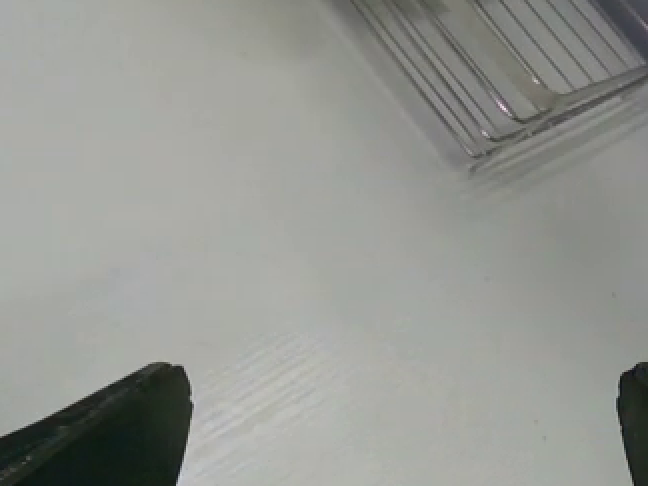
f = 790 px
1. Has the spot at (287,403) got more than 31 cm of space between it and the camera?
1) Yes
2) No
1)
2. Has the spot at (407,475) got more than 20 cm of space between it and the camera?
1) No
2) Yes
2)
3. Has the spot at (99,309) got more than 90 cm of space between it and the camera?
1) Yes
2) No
2)
